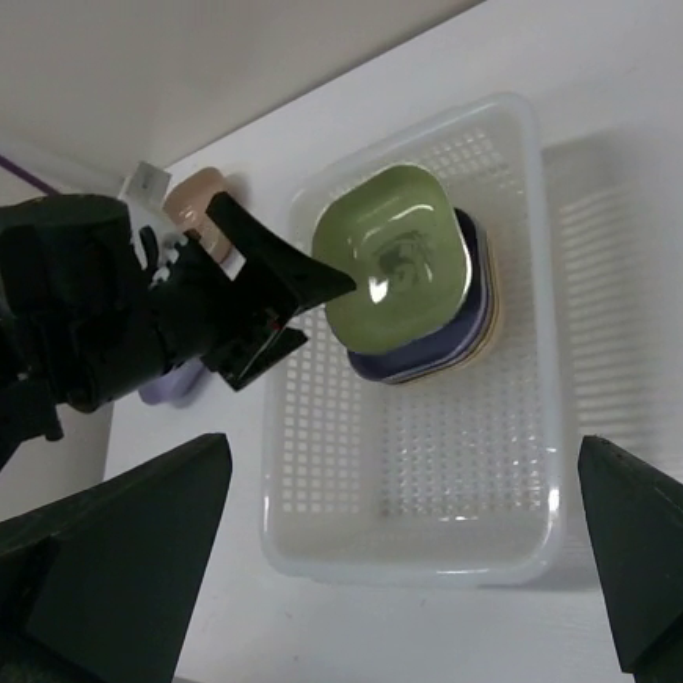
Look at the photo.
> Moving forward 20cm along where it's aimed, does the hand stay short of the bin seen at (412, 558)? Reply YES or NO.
NO.
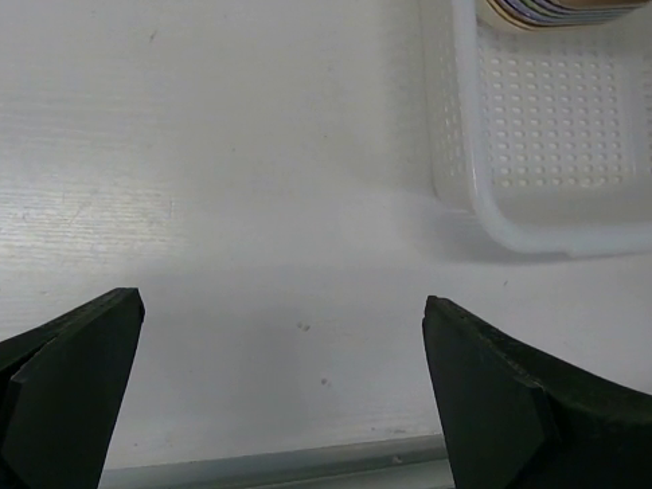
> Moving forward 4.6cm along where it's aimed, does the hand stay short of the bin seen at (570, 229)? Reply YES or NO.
YES.
